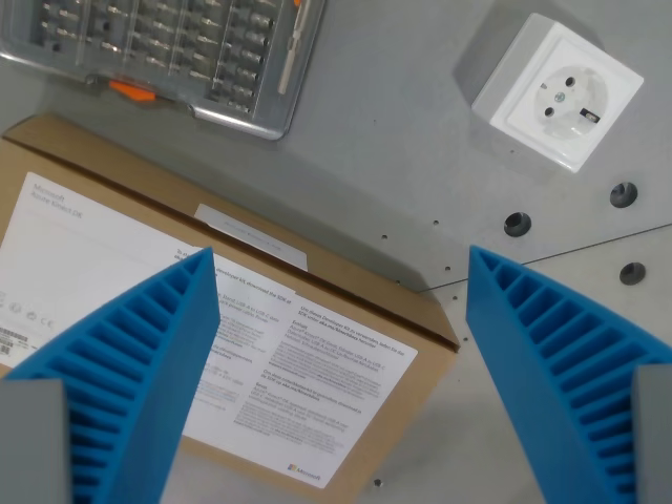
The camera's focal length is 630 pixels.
Quick one: depth of the brown cardboard box located at <246, 362>?
Answer: 0.406 meters
Taking 0.21 meters as the threshold, is the white socket located at <558, 92> beyond it from the camera?
Answer: yep
Say whether pixel <263, 263> is located less than 0.16 meters from the camera that shot this.
Answer: nope
Between the white socket located at <558, 92> and the brown cardboard box located at <246, 362>, what's the distance?
Answer: 0.247 meters
